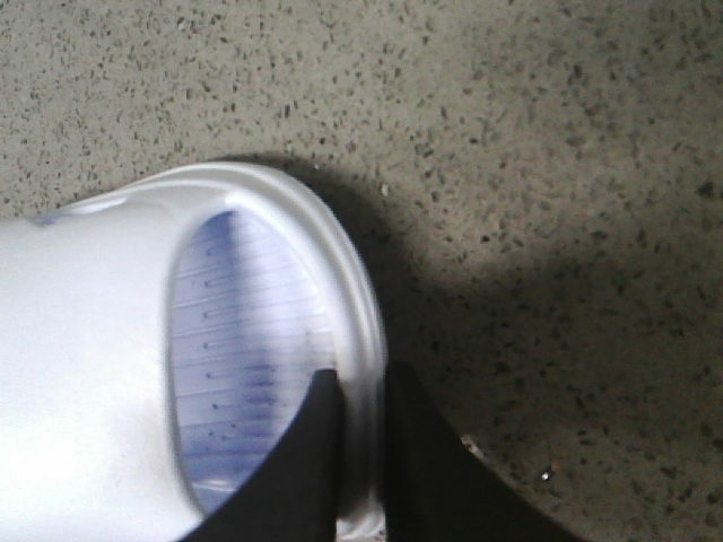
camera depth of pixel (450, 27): 139 mm.
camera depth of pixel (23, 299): 147 mm.
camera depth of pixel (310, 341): 138 mm.
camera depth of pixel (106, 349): 131 mm.
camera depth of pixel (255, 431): 146 mm.
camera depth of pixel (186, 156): 177 mm.
